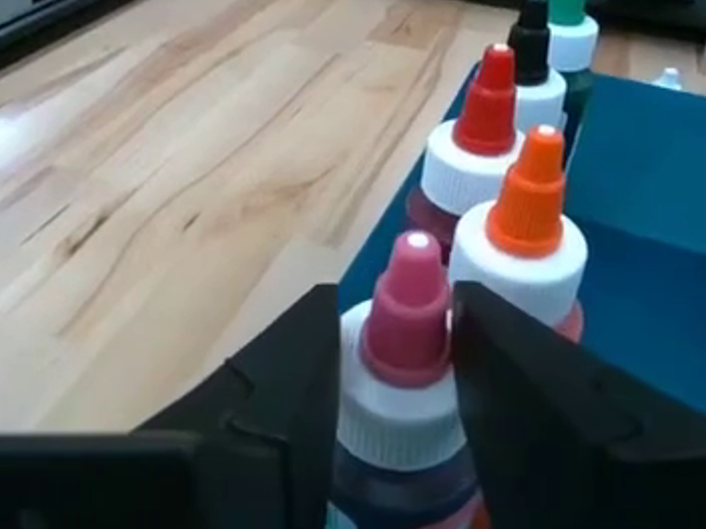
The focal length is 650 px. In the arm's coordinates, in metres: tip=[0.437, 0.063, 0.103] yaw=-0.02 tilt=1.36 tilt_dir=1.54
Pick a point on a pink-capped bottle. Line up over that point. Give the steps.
Pink-capped bottle: at (402, 361)
Where the gripper would land: (401, 315)
Error right in the image ~ -0.001 m
Error up in the image ~ -0.012 m
Image right, in the arm's axes = (cos(yaw), sin(yaw)) = (cos(-0.02), sin(-0.02)) = (1.000, -0.020)
Image up, in the arm's axes = (-sin(yaw), cos(yaw)) = (0.020, 1.000)
Move = error right * image right + error up * image up = -0.001 * (1.000, -0.020) + (-0.012) * (0.020, 1.000) = (-0.001, -0.012) m
New position = tip + move = (0.437, 0.063) + (-0.001, -0.012) = (0.436, 0.051) m
Length of the move = sqrt((-0.001)**2 + (-0.012)**2) = 0.012 m
Already lined up (within 0.02 m)? 0.012 < 0.02, so yes
